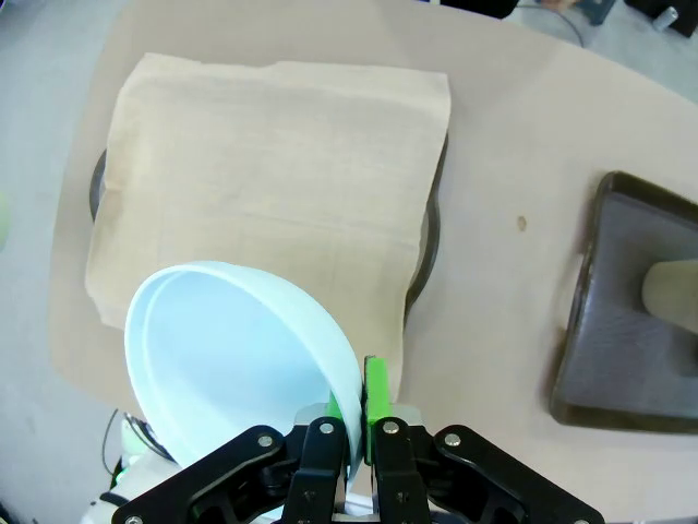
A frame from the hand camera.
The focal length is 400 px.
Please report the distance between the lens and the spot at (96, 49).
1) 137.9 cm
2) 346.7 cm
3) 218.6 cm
1)

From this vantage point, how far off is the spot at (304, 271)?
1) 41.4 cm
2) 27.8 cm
1)

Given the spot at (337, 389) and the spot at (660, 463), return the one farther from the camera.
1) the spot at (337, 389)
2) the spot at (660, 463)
2)

